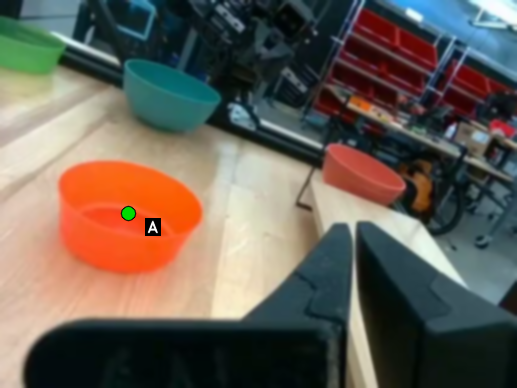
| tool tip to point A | 13.1 inches |
